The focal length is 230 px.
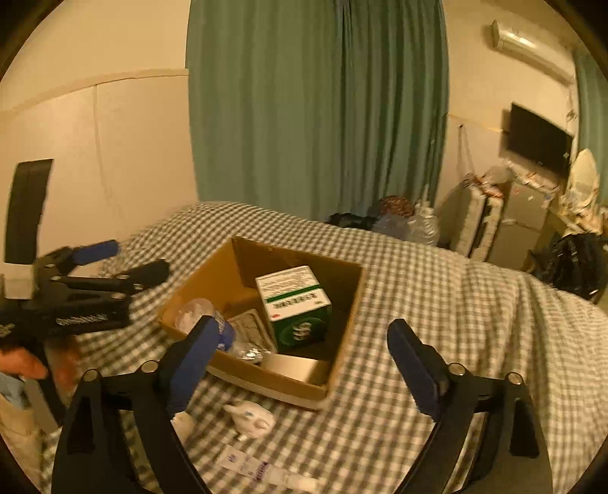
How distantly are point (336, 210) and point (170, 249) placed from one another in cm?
195.0

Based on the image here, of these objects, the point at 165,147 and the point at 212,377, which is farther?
the point at 165,147

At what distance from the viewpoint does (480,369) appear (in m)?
0.238

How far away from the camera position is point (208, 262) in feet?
1.057

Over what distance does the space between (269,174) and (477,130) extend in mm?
1734

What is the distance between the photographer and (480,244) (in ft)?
4.499

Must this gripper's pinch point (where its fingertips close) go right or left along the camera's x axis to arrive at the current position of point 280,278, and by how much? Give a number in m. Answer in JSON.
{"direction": "left", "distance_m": 0.032}

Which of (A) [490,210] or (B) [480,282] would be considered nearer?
(B) [480,282]

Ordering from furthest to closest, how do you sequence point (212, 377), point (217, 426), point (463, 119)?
1. point (463, 119)
2. point (212, 377)
3. point (217, 426)

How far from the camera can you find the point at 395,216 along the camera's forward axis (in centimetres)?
184.0

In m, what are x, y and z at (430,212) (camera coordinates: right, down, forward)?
(0.857, -0.282, 1.401)

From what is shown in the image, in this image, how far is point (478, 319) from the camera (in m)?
0.314

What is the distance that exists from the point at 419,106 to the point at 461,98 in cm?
40.5

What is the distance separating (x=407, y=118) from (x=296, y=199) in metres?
1.310

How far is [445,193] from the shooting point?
1739 millimetres

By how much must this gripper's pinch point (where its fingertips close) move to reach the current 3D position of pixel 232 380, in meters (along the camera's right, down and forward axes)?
(-0.088, 0.119, 0.121)

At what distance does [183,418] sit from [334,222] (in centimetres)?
200.3

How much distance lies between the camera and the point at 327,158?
1.776 m

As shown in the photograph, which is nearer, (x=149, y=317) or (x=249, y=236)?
(x=149, y=317)

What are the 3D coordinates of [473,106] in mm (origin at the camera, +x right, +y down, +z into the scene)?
(1406, -1226, 1250)

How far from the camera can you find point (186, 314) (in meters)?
0.272

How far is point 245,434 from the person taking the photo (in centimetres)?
21.7

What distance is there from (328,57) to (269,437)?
6.869ft

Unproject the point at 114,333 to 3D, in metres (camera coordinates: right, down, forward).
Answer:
(-0.322, 0.133, 0.288)

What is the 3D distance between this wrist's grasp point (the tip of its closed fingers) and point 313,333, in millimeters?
194

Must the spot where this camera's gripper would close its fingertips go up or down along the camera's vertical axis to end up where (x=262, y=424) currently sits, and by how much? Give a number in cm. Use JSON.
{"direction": "down", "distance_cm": 14.6}

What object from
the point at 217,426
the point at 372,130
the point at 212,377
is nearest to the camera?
the point at 217,426
